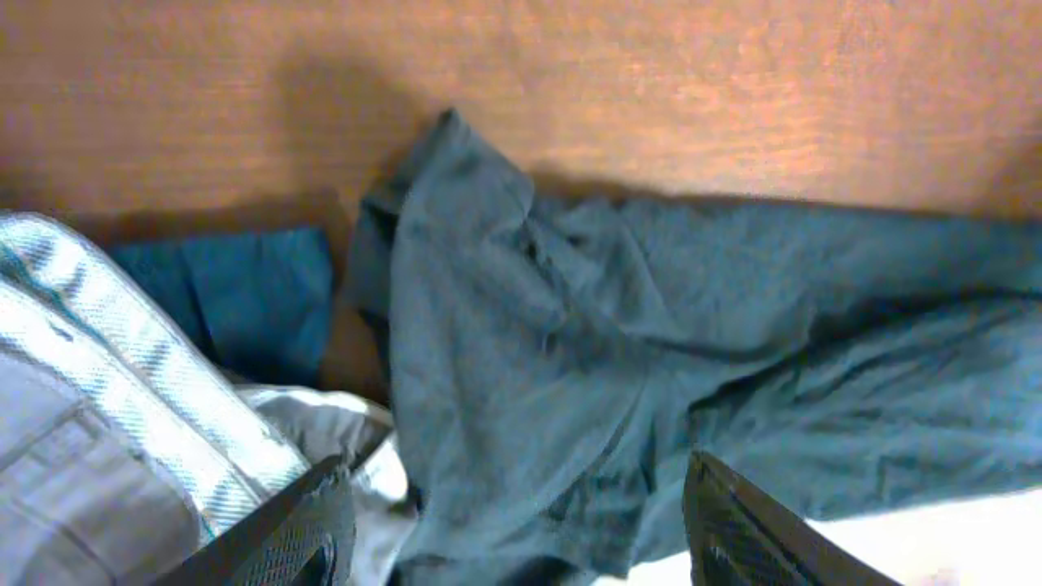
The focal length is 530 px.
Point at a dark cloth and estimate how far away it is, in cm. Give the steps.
Location: (240, 285)
Edge pixels: (219, 237), (230, 368)
Size in the image = sqrt((230 - 219)^2 + (368 - 237)^2) = 131 px
Physical size ≈ 5.9 cm
Distance = focal length * physical size / size in the image = 530 * 5.9 / 131 = 23.9 cm
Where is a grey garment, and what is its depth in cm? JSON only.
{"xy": [793, 336], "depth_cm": 33.0}
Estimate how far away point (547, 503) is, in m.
0.292
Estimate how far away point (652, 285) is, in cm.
29.6
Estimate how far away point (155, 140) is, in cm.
23.1
